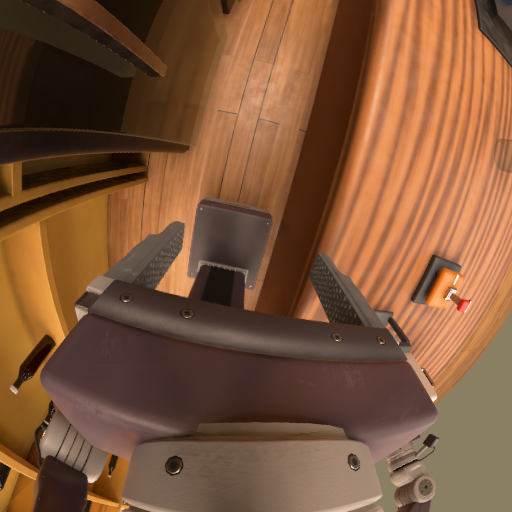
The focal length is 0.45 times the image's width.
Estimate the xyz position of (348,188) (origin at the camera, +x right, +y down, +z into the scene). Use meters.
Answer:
(0.204, -0.149, 0.460)

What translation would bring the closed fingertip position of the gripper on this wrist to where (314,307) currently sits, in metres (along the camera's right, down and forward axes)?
(0.160, 0.141, 0.396)

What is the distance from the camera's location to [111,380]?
0.122 feet

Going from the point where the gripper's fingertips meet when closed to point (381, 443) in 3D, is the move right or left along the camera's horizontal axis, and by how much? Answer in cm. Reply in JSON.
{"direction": "right", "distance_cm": 3.9}

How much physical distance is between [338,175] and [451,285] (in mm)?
469

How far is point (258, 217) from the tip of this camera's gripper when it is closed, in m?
0.964

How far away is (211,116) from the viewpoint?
1.120m

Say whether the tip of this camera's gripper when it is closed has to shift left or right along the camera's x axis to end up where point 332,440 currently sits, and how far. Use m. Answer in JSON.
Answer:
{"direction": "right", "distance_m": 0.019}

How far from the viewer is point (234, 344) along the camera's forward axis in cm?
6.0

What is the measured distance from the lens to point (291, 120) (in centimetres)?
114.0

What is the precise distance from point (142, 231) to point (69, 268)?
1.805 ft

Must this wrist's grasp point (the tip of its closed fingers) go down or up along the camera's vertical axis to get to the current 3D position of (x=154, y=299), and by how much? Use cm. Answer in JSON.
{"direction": "down", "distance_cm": 1.8}

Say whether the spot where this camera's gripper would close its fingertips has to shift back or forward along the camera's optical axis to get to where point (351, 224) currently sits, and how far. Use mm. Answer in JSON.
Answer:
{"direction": "forward", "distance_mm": 305}

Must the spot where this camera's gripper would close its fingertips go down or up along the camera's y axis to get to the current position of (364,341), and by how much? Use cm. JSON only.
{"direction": "down", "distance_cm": 3.5}

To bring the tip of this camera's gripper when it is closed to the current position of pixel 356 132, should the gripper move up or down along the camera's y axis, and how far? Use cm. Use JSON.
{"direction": "up", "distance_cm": 26.9}

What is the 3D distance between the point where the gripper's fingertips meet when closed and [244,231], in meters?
0.981

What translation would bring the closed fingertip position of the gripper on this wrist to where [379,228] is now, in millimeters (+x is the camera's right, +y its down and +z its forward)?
(304, -62, 309)

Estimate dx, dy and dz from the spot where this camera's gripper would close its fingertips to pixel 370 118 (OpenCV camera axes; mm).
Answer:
(255, -296, 207)

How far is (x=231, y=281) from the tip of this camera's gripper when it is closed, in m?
0.944

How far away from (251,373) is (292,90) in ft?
4.671
